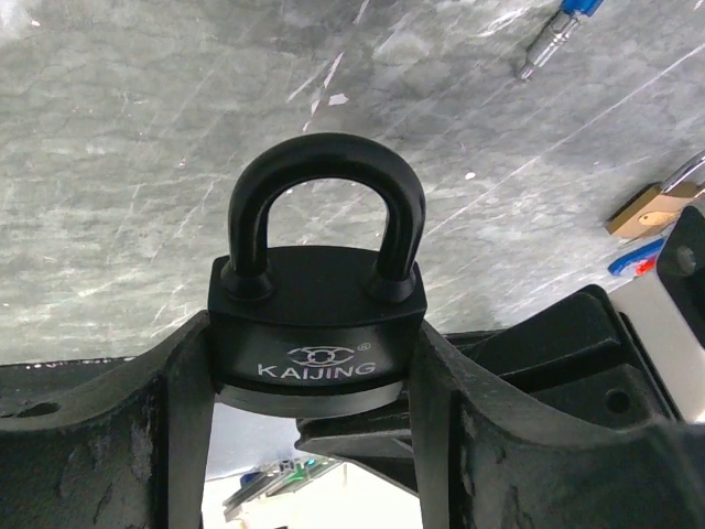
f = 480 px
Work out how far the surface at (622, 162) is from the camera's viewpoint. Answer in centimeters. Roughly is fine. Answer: 33
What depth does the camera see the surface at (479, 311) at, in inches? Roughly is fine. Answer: 20
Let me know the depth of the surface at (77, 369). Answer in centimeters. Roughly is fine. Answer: 35
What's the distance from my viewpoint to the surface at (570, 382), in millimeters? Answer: 175
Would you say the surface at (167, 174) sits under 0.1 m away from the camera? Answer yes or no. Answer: No.
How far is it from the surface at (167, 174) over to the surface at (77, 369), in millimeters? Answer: 214
